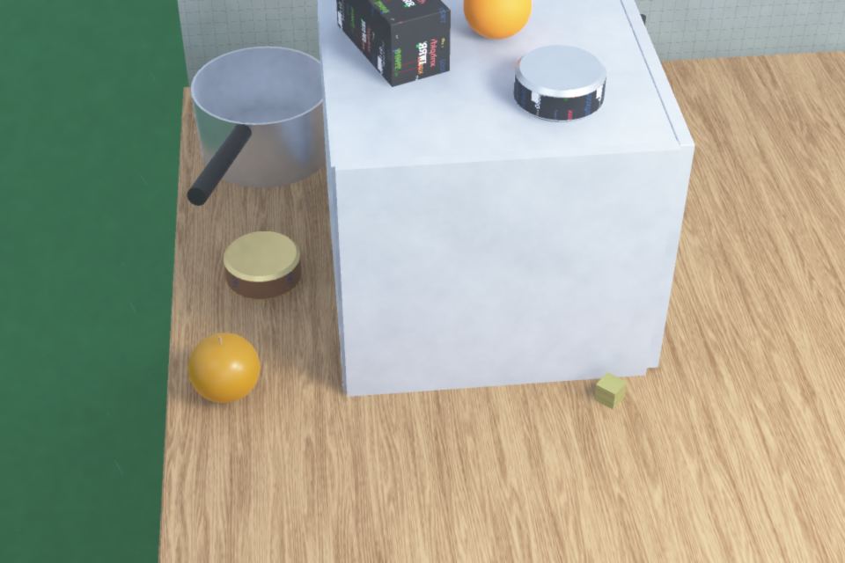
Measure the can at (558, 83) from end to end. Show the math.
Physical size: about 8.3 cm
Endpoints: (514, 83), (605, 83)
Size in the image = 605 - 514 = 91 px
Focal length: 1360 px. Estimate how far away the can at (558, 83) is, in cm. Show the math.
Depth = focal length * physical size / size in the image = 1360 * 8.3 / 91 = 124.0 cm
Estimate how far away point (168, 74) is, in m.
2.979
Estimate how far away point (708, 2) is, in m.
2.017
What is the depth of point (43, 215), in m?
2.616
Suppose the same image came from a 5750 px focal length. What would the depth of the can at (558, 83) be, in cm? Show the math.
Depth = focal length * physical size / size in the image = 5750 * 8.3 / 91 = 524.5 cm
